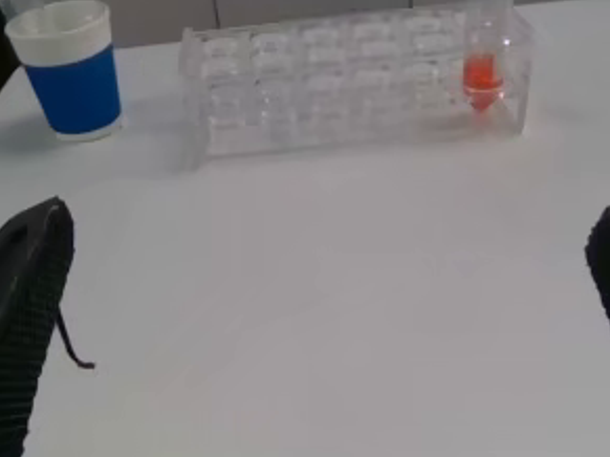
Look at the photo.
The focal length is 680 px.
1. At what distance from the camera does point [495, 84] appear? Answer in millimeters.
about 476 millimeters
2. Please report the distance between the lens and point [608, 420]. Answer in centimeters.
about 29.9 centimeters
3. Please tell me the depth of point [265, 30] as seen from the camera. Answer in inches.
about 19.5 inches
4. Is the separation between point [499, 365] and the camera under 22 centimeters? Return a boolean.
false
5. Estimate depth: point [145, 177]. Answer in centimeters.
about 48.4 centimeters
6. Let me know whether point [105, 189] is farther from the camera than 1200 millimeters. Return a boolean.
false
